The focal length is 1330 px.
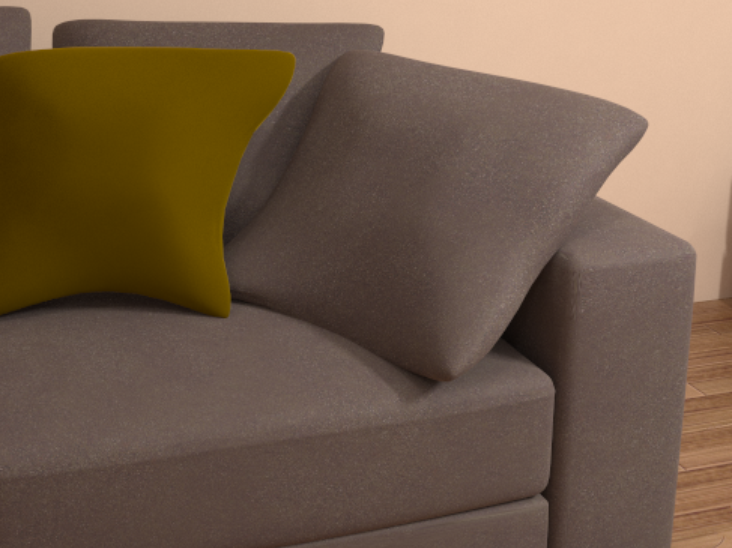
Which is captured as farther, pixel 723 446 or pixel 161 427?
pixel 723 446

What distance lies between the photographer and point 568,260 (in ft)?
7.67

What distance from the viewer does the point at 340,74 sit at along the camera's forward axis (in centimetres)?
273

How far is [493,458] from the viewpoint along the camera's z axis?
7.77 feet

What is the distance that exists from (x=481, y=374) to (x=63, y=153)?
89 cm

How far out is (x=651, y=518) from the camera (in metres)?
2.55

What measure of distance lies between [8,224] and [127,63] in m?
0.40

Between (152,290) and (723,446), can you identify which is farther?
(723,446)

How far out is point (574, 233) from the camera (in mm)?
2446

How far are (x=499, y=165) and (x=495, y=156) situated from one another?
0.07 ft

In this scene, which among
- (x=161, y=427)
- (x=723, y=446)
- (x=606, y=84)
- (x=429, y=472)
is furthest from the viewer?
(x=606, y=84)

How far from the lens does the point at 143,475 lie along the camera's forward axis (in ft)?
6.98

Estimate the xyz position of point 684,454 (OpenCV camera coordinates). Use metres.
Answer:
(0.76, 0.43, 3.29)

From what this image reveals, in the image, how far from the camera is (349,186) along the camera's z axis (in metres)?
2.52

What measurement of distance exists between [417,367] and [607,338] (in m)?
0.34

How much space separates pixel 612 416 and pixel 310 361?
551 mm

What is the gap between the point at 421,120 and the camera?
2.51 m

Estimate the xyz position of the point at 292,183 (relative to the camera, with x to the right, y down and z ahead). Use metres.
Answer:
(-0.15, -0.18, 2.65)

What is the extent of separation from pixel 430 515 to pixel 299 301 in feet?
1.53

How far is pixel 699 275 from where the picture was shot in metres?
4.25

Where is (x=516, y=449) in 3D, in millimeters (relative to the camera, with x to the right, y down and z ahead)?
(261, 309, 2382)

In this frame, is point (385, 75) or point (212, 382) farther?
point (385, 75)

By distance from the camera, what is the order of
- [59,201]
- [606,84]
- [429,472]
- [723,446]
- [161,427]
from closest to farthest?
1. [161,427]
2. [429,472]
3. [59,201]
4. [723,446]
5. [606,84]
